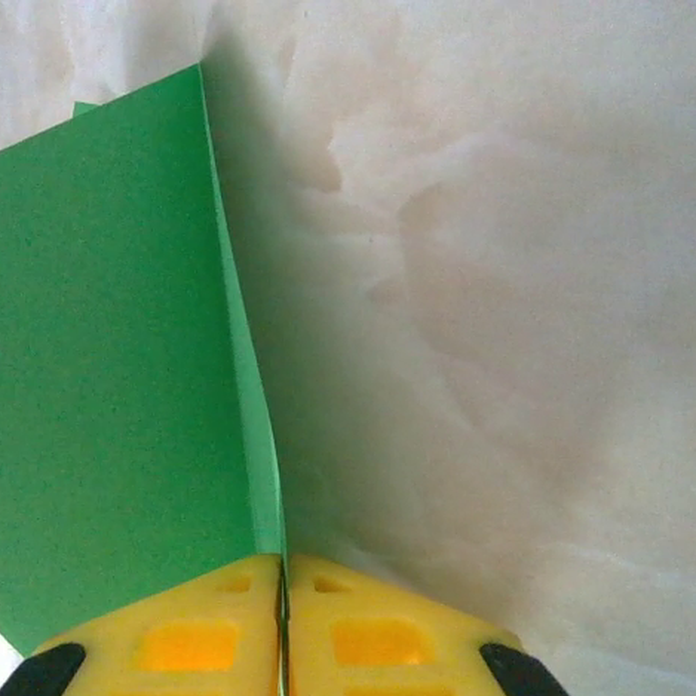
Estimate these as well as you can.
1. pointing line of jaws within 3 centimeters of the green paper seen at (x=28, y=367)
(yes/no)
No
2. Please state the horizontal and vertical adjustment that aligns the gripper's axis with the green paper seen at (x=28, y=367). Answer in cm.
Left: 4.4 centimeters / up: 2.8 centimeters
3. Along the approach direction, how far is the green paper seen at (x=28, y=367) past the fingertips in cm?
2.2 centimeters
